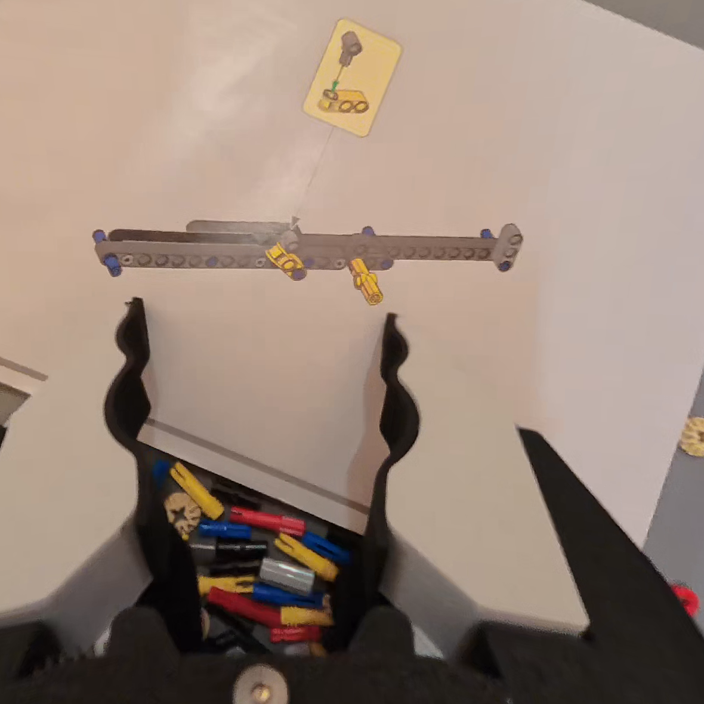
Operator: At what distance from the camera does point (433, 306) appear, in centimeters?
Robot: Maybe 16.6 centimeters.
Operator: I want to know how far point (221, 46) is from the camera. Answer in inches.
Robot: Looks like 6.3 inches.
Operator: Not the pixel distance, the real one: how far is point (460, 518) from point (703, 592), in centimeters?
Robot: Roughly 14.5 centimeters in a straight line.
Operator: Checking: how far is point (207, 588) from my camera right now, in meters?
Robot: That's 0.138 meters.
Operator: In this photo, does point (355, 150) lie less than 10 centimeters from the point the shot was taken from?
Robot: no
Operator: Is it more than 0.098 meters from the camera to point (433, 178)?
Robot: yes
